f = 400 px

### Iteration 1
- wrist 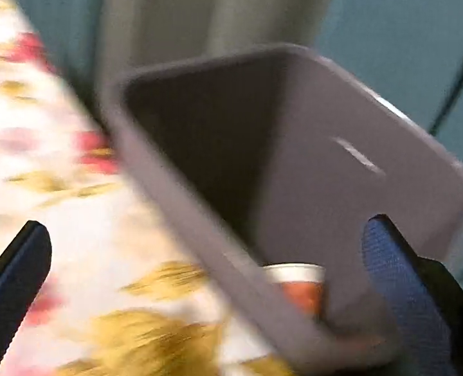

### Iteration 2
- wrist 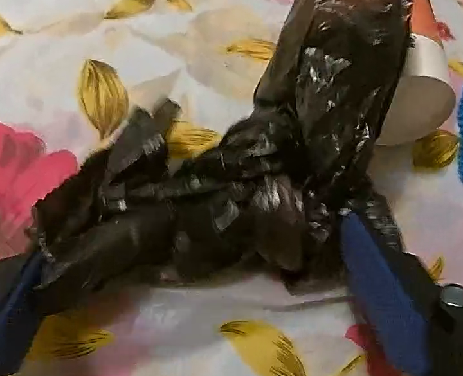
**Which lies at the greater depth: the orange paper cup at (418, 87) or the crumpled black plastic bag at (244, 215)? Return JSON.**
{"value": "orange paper cup"}

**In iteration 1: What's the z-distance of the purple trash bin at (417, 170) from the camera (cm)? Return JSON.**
{"value_cm": 33.4}

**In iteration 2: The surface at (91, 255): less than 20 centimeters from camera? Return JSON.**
{"value": true}

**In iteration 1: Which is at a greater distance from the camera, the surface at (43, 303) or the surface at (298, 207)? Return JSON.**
{"value": "surface at (298, 207)"}

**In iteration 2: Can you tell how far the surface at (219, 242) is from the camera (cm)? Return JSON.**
{"value_cm": 11.1}

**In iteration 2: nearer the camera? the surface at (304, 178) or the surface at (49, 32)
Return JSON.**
{"value": "surface at (304, 178)"}

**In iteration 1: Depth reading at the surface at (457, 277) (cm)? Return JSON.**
{"value_cm": 33.5}

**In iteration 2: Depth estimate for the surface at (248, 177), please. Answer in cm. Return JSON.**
{"value_cm": 11.3}

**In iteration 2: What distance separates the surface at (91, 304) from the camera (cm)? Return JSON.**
{"value_cm": 11.4}

